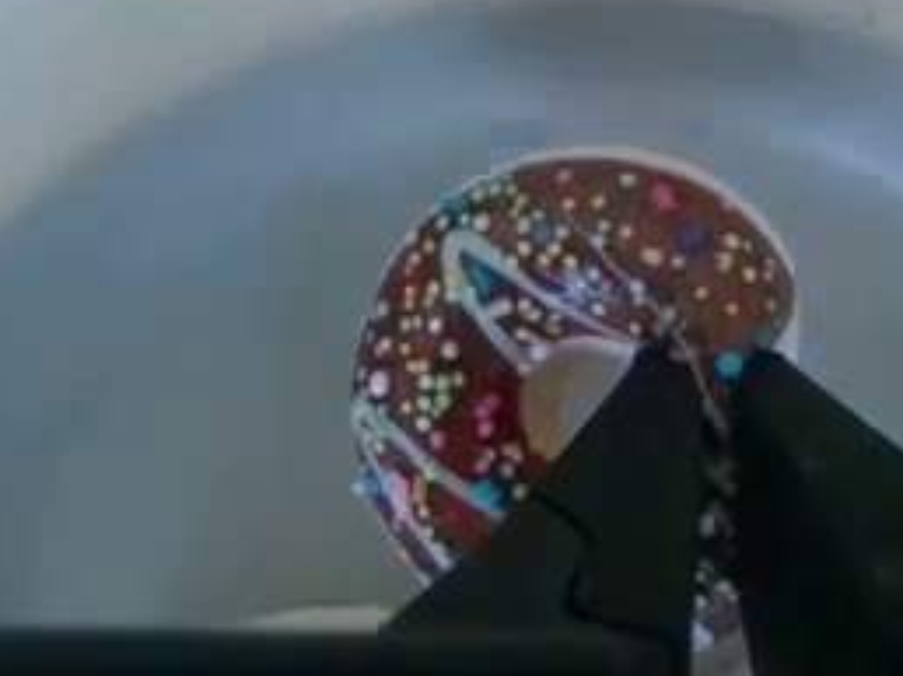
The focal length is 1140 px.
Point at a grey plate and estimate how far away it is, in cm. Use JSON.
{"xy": [85, 457], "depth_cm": 13.4}
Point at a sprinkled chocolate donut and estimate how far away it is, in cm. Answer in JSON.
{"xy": [589, 257], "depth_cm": 12.1}
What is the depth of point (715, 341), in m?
0.120
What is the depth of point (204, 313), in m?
0.136
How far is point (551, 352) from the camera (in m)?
0.120
